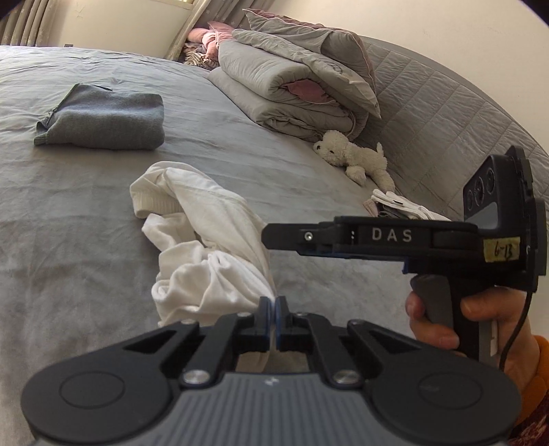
Query: Depth order question: does the spot at pixel [335, 56] come after the crumpled white garment @ [206, 240] going away from the camera?
Result: yes
Query: The spot at pixel [225, 122] is how far from the camera? (in cm)
Result: roughly 64.0 cm
Query: Which of the spot at pixel [155, 243] and the spot at pixel [282, 64] is the camera farther from?
Result: the spot at pixel [282, 64]
Query: I'm trying to tell which is farther from the camera, the spot at pixel [445, 313] or the spot at pixel [104, 177].
Result: the spot at pixel [104, 177]
Query: Estimate the distance between the camera and the spot at pixel [189, 162]. (in cm)
Result: roughly 40.8 cm
Query: How much distance lies between the crumpled white garment @ [206, 240] and the spot at pixel [189, 162], point to point? (in cm)
Result: roughly 25.5 cm
